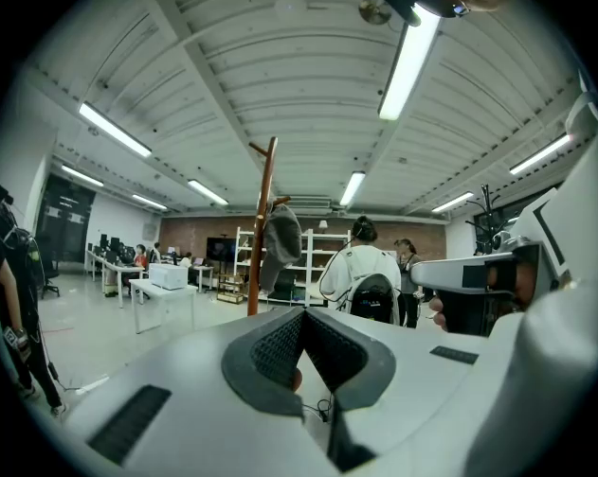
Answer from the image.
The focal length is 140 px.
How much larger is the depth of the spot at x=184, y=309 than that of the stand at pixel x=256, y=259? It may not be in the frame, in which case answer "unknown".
About 1.77 metres
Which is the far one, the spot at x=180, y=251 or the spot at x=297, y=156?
The spot at x=180, y=251
